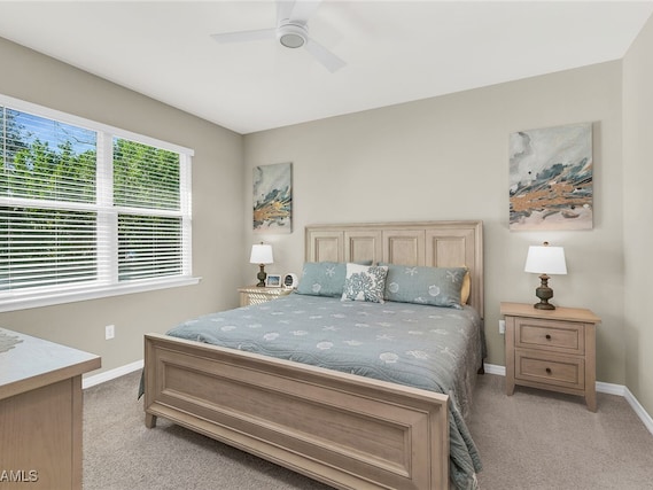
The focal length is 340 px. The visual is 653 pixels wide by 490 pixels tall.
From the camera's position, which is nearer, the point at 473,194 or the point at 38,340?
the point at 38,340

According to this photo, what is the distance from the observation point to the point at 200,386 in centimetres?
208

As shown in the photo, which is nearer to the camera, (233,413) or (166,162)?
(233,413)

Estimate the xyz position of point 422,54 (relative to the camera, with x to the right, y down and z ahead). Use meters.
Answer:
(0.75, -1.48, 2.67)

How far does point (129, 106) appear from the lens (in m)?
3.29

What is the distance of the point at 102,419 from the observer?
2.38 m

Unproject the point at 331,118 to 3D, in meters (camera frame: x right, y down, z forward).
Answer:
(0.05, -1.48, 4.03)

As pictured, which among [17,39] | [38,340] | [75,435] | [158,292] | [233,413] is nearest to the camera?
[75,435]

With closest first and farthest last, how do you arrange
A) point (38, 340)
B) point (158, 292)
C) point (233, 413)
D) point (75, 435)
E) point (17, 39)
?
point (75, 435) < point (38, 340) < point (233, 413) < point (17, 39) < point (158, 292)

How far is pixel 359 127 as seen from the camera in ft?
12.7

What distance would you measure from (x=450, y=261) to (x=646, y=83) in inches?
73.1

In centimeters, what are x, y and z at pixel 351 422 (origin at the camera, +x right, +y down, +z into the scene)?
(12, 82, 159)

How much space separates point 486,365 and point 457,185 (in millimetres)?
1719

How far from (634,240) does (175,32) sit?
11.8 ft

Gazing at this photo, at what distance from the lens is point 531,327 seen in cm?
262

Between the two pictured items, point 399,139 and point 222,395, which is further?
point 399,139

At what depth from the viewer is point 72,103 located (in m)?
2.85

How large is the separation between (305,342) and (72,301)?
7.16 feet

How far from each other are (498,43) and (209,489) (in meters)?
3.37

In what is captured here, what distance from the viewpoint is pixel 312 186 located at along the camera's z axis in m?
4.19

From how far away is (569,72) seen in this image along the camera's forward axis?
9.60 ft

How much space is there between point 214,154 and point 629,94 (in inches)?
159

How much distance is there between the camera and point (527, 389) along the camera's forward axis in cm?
282
